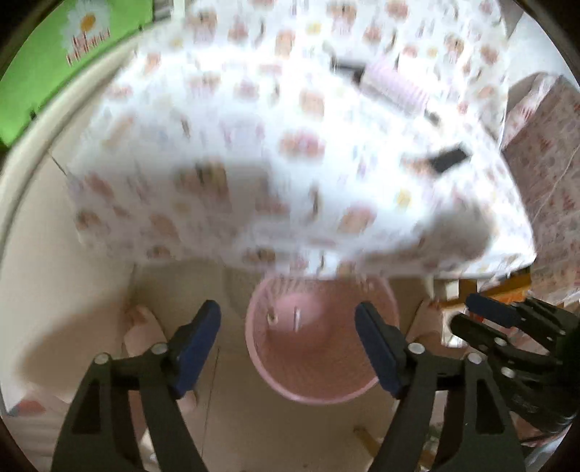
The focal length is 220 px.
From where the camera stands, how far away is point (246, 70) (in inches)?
7.01

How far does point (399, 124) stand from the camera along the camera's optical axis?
0.179 meters

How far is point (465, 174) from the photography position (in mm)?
174

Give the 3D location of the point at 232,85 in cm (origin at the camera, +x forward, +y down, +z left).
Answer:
(16.3, -14.8, 5.2)

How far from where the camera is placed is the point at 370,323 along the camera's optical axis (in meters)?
0.090

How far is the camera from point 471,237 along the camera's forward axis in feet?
0.501

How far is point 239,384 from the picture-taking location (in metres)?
0.439

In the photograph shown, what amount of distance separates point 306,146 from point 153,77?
20.6cm

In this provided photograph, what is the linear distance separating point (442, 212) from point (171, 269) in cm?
55.0

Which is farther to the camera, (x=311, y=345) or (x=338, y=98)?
(x=311, y=345)

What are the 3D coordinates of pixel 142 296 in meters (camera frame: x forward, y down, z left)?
(0.461, 0.128, 0.365)

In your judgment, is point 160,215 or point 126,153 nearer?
point 126,153

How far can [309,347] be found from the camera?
468 mm

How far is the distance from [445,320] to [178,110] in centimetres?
79.5

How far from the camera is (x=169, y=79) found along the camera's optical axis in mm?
161

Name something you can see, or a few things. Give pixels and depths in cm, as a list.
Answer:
- thin white stick [296,318]: 49.2 cm
- white patterned cloth [276,145]: 13.9 cm
- pink perforated trash basket [319,390]: 29.8 cm

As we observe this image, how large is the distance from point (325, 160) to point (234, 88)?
114 millimetres
